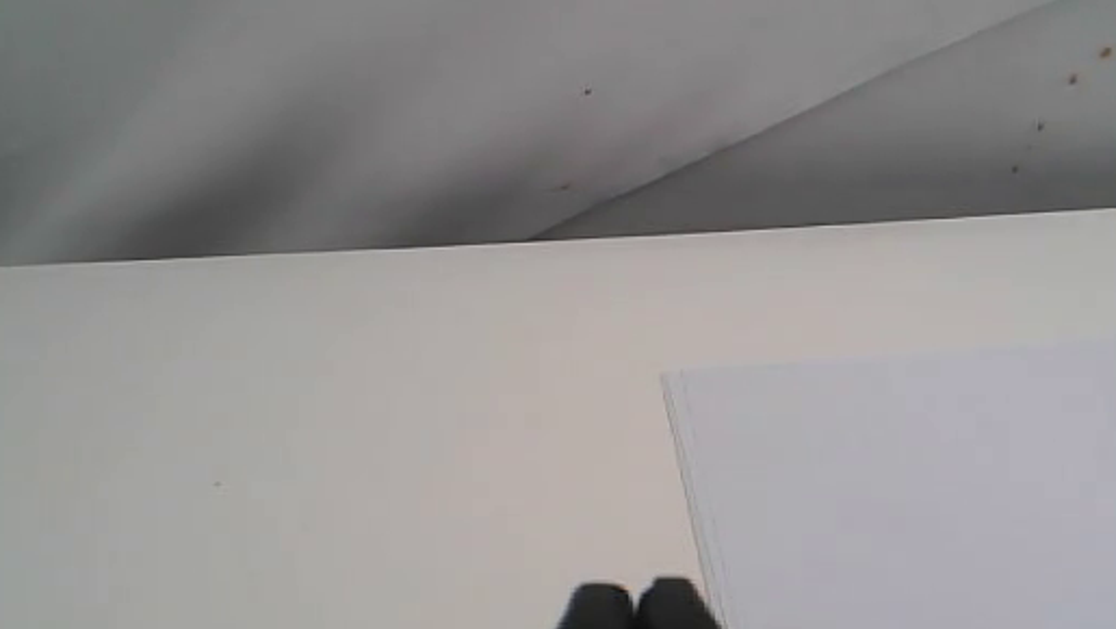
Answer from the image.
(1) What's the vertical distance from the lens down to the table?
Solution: It's 278 mm up.
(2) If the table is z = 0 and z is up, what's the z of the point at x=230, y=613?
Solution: Its height is 0 mm.
